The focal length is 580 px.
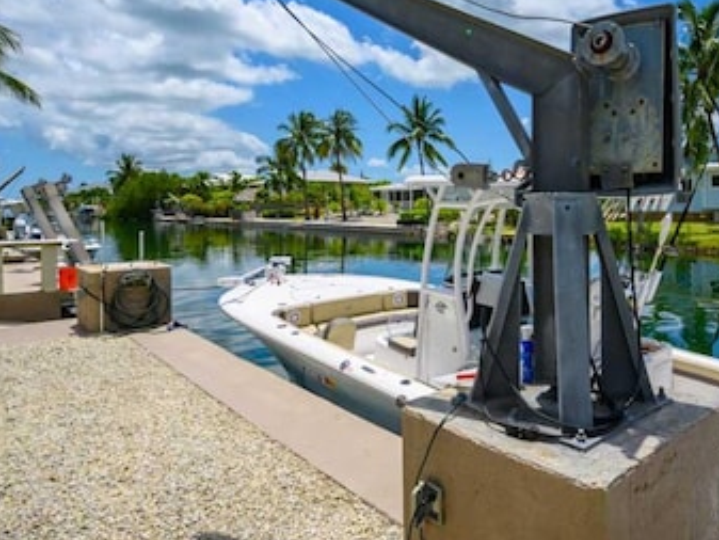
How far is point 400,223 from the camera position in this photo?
1521 inches

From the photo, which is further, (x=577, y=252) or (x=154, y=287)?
(x=154, y=287)

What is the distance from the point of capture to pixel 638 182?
2133 mm

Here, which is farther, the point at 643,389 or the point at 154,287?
the point at 154,287

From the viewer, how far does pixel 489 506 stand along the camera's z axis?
2.02 metres

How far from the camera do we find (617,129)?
2092mm

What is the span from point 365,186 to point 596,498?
65.5m

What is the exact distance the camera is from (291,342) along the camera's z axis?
7224 millimetres

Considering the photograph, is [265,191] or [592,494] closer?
[592,494]

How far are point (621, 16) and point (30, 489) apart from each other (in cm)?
433

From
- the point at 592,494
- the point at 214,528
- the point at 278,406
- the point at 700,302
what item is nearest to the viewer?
the point at 592,494

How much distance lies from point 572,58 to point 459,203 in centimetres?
337

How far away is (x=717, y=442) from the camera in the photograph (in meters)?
2.12

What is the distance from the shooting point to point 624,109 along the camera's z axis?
2069 millimetres

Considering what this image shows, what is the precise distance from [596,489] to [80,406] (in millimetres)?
4965

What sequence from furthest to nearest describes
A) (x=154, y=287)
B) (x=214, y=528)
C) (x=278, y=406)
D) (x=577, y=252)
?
(x=154, y=287) > (x=278, y=406) > (x=214, y=528) > (x=577, y=252)

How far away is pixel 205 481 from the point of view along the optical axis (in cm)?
409

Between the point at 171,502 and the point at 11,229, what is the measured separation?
77.6 feet

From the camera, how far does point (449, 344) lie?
599cm

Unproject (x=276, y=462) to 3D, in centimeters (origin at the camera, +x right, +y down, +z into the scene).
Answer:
(-51, 128, 428)

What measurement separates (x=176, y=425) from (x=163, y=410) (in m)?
0.42

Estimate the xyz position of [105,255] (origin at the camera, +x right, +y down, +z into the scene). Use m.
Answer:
(-12.08, -0.97, 31.74)

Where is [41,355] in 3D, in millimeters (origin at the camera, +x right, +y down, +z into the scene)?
(-3371, 877, 7328)
